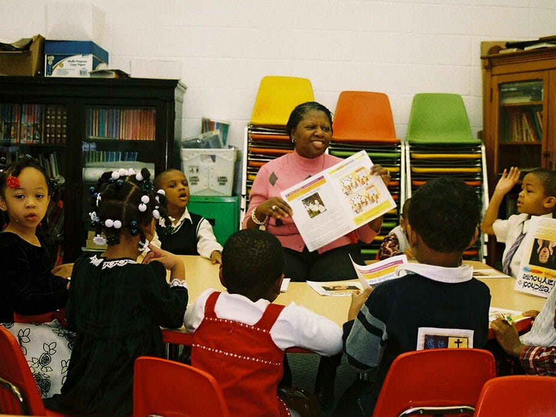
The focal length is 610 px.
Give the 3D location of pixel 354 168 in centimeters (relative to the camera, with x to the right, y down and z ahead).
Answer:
(34, -18, 271)

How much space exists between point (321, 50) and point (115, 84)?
1525 millimetres

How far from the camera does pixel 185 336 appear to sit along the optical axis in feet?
5.75

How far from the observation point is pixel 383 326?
1.52 meters

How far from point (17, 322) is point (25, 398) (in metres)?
0.62

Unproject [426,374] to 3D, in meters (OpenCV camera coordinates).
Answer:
(0.34, 0.38, 1.38)

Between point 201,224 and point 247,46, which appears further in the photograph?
point 247,46

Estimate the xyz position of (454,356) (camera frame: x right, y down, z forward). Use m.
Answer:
(0.40, 0.34, 1.37)

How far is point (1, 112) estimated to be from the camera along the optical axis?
14.1ft

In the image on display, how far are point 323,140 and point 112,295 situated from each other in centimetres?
157

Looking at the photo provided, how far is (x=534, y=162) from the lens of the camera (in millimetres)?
4224

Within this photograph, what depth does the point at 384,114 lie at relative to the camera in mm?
4333

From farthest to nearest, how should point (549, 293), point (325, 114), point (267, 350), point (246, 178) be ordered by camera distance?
1. point (246, 178)
2. point (325, 114)
3. point (549, 293)
4. point (267, 350)

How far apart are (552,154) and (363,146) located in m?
1.28

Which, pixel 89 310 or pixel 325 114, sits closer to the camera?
pixel 89 310

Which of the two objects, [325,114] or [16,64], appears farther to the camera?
[16,64]

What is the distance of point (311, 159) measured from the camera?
10.1 feet

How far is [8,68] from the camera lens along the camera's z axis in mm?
4160

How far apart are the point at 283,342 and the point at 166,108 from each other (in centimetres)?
288

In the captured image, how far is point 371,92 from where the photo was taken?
14.4 ft

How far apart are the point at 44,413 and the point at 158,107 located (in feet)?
9.22

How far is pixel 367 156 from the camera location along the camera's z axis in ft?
9.03

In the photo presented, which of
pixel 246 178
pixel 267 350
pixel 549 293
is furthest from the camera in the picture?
pixel 246 178
